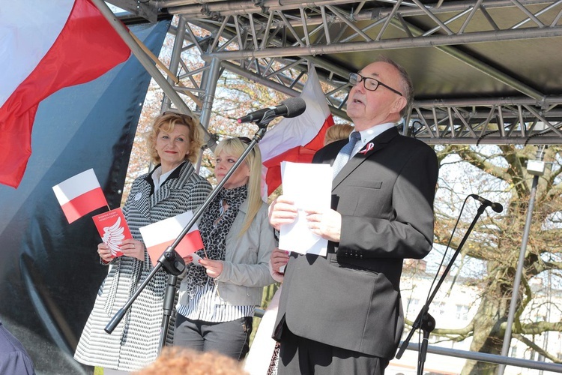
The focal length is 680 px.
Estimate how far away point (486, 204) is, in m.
4.25
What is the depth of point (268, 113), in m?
2.80
